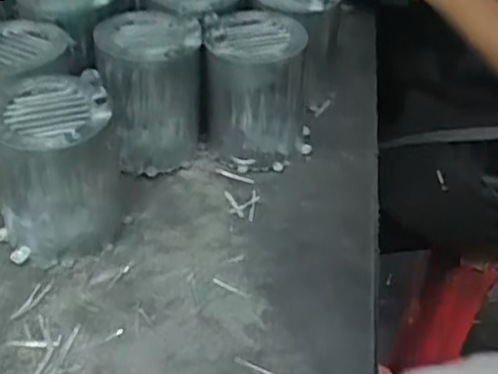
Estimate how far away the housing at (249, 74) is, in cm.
58.5
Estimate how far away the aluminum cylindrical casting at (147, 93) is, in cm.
57.4
